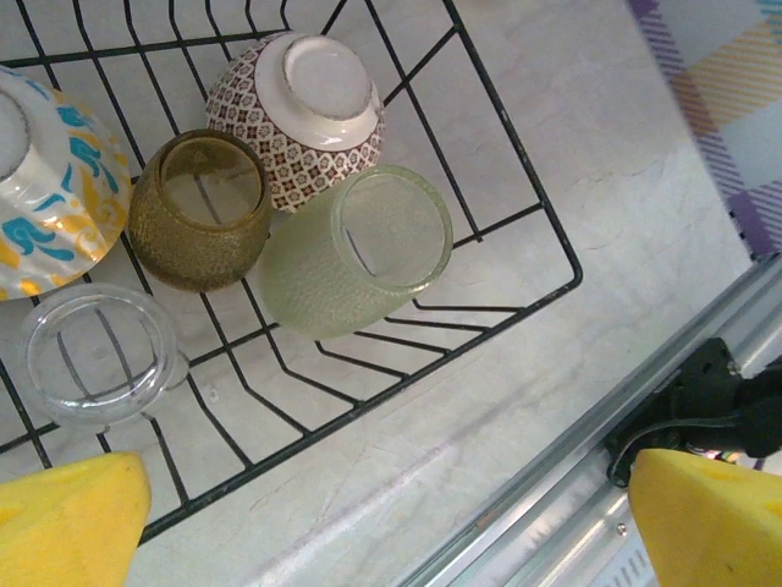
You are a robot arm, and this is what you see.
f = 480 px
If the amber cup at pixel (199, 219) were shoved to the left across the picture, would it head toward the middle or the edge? the edge
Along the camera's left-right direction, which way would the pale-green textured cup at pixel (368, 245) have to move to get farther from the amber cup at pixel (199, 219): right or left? right
